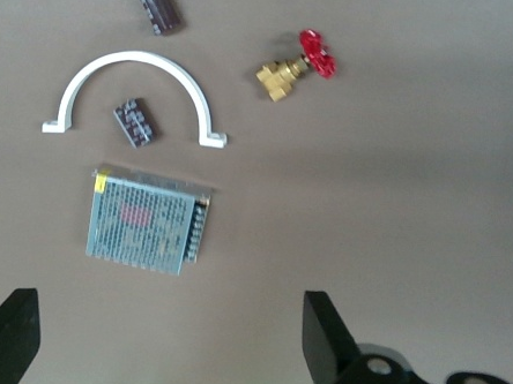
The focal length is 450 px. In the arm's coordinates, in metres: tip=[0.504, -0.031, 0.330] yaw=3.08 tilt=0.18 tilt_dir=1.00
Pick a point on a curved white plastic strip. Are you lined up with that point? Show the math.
Curved white plastic strip: pixel (212, 140)
Going straight down, the gripper lands at: (217, 125)
Error right in the image ≈ -0.004 m
Error up in the image ≈ -0.010 m
Image right, in the arm's axes = (cos(yaw), sin(yaw)) = (cos(3.08), sin(3.08)) = (-0.998, 0.062)
Image up, in the arm's axes = (-sin(yaw), cos(yaw)) = (-0.062, -0.998)
Move = error right × image right + error up × image up = -0.004 × (-0.998, 0.062) + (-0.010) × (-0.062, -0.998) = (0.005, 0.010) m
New position = tip + move = (0.504, -0.031) + (0.005, 0.010) = (0.509, -0.021) m
Length of the move = √(0.005² + 0.010²) = 0.011 m
Lined up (within 0.02 m)? 0.011 < 0.02, so yes
